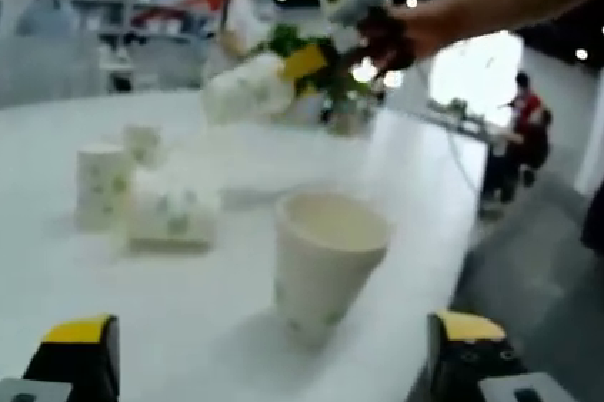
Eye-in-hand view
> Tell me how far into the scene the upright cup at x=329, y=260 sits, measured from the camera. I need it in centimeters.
Around 15.9 cm.
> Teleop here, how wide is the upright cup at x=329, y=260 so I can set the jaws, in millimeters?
Around 61 mm.
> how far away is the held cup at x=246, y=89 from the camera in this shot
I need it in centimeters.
Around 30.0 cm.
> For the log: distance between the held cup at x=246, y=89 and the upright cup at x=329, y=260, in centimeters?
Around 20.7 cm.
